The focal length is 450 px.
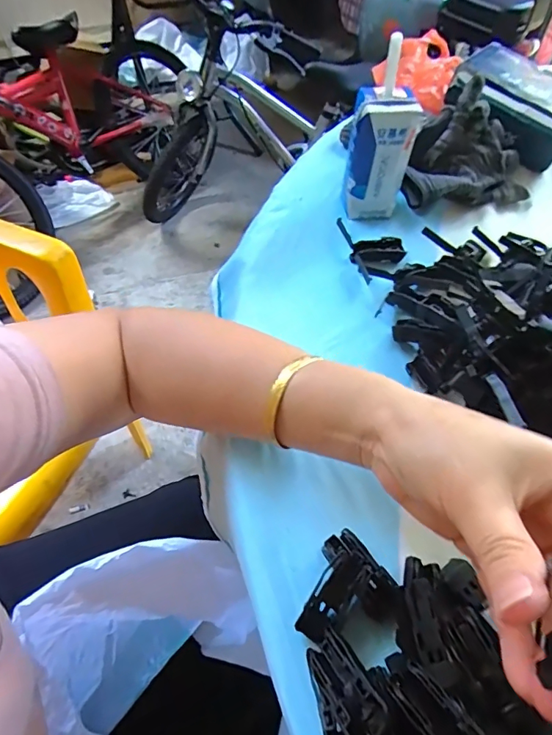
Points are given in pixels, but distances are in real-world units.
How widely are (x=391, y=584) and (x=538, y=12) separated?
1.92 metres

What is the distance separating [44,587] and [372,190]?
43.3 cm

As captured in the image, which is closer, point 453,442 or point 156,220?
point 453,442

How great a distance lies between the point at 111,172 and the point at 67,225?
318 mm

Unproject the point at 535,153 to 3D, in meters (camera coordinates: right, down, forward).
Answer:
(0.287, -0.237, 0.499)

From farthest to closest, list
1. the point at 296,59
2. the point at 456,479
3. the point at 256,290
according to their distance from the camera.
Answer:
the point at 296,59 > the point at 256,290 > the point at 456,479

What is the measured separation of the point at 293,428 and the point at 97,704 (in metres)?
0.40

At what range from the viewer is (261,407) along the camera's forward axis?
24.7 centimetres

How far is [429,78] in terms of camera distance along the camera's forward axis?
510 millimetres

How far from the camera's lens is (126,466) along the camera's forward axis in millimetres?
1124

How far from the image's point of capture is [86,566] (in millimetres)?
367

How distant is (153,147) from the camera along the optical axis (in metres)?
1.87

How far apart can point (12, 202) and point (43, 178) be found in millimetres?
275

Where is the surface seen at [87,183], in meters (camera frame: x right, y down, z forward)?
(-0.744, -0.726, 1.782)

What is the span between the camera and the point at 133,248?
1633 mm

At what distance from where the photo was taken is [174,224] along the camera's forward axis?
5.885ft

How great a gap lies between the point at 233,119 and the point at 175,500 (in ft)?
6.30

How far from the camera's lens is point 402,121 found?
0.36m

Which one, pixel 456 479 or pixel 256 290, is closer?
pixel 456 479

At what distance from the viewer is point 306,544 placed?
261mm

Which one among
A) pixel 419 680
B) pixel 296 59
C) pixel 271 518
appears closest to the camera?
pixel 419 680

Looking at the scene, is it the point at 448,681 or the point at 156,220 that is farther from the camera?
the point at 156,220

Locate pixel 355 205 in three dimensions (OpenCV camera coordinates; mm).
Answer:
(75, -153, 426)
